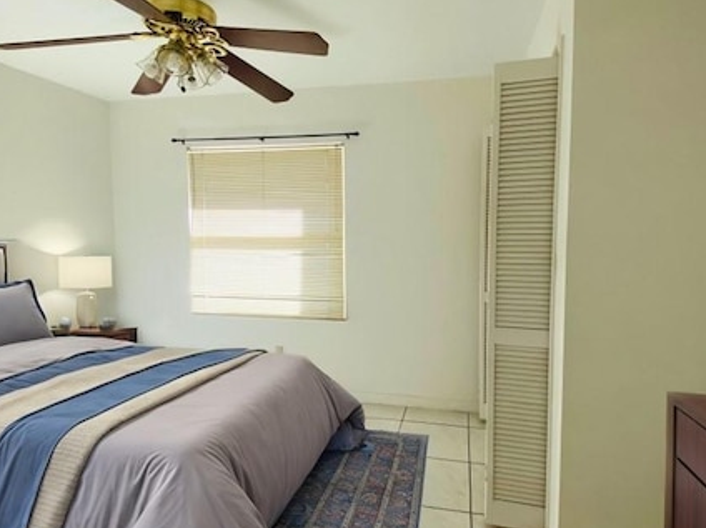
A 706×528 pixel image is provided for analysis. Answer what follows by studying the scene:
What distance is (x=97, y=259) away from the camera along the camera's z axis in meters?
3.81

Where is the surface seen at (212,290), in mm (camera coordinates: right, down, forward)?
(-1217, 228, 4201)

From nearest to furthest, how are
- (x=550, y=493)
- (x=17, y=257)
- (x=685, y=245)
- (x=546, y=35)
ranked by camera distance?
(x=685, y=245) < (x=550, y=493) < (x=546, y=35) < (x=17, y=257)

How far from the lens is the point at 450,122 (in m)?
3.54

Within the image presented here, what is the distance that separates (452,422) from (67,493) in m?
2.51

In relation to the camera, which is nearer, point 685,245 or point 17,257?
point 685,245

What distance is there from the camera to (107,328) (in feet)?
12.9

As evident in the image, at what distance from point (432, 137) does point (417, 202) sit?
50cm

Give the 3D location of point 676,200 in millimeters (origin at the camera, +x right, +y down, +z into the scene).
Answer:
(1191, -233, 1673)

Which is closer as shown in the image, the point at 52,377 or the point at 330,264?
the point at 52,377

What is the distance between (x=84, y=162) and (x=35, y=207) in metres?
0.58

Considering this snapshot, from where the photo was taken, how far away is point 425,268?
365cm

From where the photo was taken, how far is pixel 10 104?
3501 mm

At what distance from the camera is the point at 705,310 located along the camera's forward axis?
1678 millimetres

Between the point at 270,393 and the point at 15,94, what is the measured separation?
3.03 metres

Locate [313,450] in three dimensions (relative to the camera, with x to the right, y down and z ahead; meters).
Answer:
(-0.20, 0.96, 2.47)

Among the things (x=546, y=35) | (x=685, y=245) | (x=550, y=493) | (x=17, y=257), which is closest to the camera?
(x=685, y=245)

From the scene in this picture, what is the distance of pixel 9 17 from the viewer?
2682 millimetres

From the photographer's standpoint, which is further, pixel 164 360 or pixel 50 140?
pixel 50 140

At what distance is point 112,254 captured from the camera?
4.38 metres

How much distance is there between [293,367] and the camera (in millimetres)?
2668

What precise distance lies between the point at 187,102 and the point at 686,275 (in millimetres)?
3849

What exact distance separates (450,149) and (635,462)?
243 centimetres
